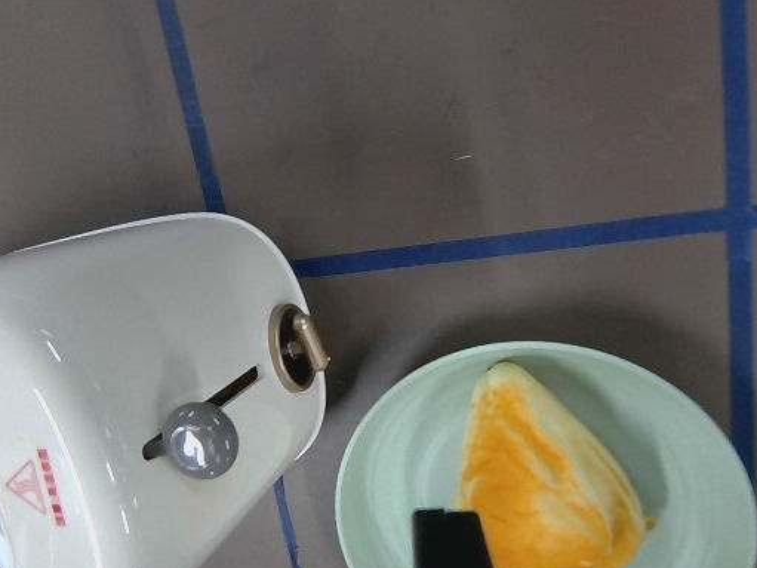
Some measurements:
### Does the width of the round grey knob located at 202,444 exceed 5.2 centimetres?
No

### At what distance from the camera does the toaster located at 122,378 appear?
20.7 centimetres or so.

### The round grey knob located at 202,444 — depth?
Its depth is about 20.6 centimetres.

